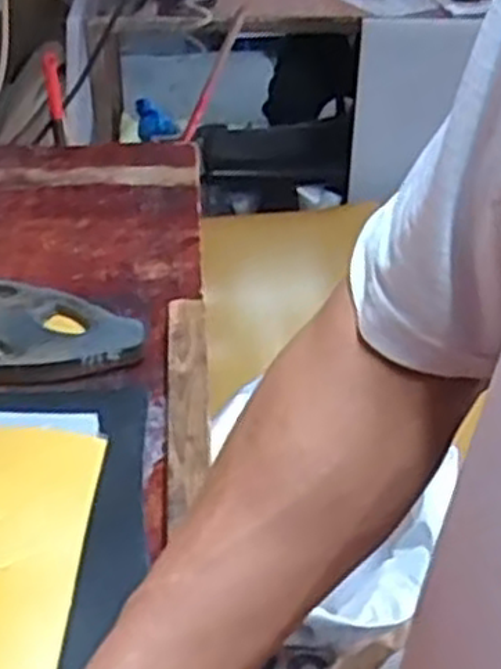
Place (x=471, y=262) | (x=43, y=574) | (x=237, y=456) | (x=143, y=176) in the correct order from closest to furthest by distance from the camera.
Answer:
(x=471, y=262) < (x=237, y=456) < (x=43, y=574) < (x=143, y=176)

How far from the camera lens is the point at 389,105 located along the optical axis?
2.04 m

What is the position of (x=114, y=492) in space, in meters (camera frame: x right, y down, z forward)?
(-0.100, 0.115, 0.705)

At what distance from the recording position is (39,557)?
0.60 m

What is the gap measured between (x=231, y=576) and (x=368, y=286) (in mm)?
135

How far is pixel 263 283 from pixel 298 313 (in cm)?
10.0

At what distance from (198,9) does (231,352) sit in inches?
34.32

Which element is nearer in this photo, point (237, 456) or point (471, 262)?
point (471, 262)

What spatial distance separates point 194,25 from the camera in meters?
2.14

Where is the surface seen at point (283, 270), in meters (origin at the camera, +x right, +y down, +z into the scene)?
(0.069, -0.136, 1.935)

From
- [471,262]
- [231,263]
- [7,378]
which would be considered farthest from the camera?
[231,263]

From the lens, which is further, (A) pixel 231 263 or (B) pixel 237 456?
(A) pixel 231 263

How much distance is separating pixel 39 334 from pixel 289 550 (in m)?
0.47

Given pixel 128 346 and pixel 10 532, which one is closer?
pixel 10 532

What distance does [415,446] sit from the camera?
1.350ft

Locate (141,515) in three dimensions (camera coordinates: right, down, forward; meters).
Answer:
(-0.078, 0.130, 0.692)

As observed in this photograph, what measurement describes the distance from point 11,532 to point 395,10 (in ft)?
6.37

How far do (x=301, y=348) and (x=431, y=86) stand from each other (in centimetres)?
176.1

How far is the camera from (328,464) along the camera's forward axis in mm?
404

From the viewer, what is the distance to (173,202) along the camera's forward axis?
1040mm

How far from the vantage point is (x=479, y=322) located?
393mm

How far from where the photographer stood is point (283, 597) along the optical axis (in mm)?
398

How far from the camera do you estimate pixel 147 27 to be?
218.8cm
